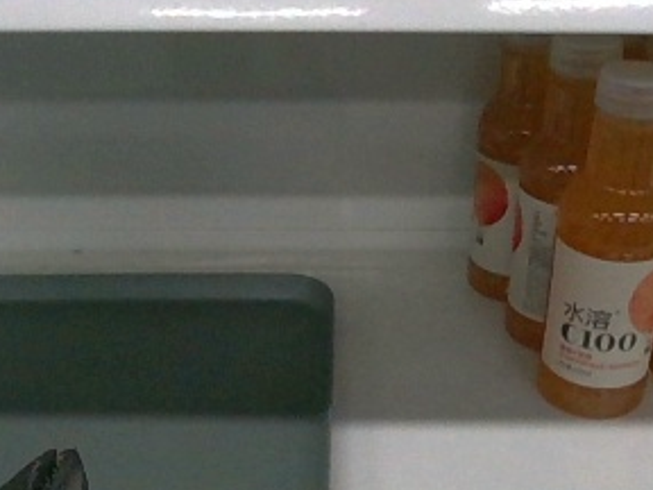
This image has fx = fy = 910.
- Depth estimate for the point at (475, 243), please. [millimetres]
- Its depth is about 615 millimetres.
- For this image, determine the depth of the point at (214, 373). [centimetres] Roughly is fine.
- It's roughly 55 centimetres from the lens.
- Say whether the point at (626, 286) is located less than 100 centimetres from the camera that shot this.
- Yes
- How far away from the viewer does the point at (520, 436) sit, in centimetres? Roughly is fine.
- 50 centimetres or so.
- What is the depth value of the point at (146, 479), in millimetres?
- I'd say 464 millimetres.
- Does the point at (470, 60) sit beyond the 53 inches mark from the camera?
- No
